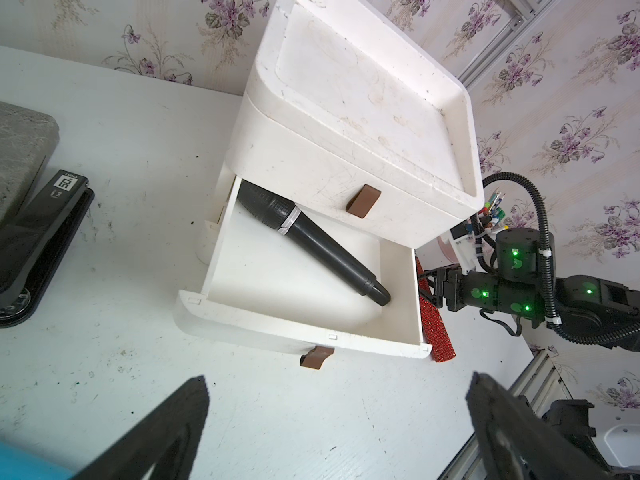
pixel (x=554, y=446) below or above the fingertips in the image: below
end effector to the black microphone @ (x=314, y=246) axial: 0.22 m
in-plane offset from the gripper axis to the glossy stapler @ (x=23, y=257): 0.27 m left, then 0.03 m down
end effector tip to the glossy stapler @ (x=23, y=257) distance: 0.31 m
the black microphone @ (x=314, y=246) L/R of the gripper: left
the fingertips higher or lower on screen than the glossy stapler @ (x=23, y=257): lower
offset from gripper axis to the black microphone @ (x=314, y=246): 0.03 m left, then 0.07 m down
